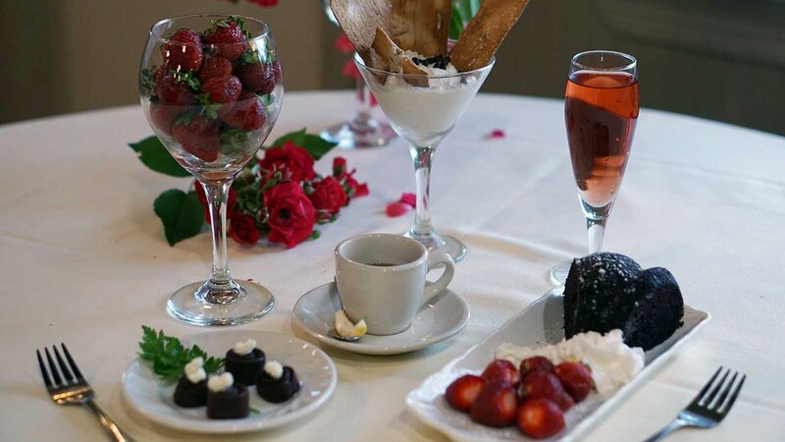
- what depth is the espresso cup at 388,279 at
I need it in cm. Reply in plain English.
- 103.4 cm, roughly.
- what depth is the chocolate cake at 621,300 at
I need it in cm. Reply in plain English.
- 101.7 cm, roughly.
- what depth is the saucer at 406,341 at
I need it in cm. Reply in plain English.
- 104.6 cm, roughly.
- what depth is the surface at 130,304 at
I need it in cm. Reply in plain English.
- 112.4 cm, roughly.
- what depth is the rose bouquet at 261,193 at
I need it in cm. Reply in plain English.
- 125.2 cm, roughly.
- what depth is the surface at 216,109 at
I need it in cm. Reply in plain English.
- 104.9 cm, roughly.
